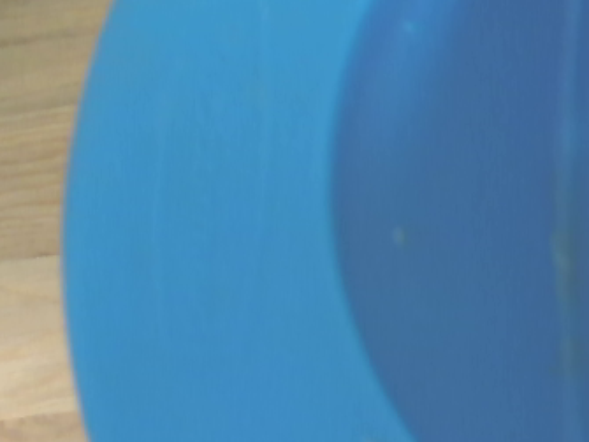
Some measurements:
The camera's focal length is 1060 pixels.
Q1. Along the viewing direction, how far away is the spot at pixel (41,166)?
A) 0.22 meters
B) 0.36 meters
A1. B)

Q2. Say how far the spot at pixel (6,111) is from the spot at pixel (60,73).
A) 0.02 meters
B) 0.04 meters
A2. A)

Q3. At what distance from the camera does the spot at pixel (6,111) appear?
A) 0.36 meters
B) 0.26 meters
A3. A)

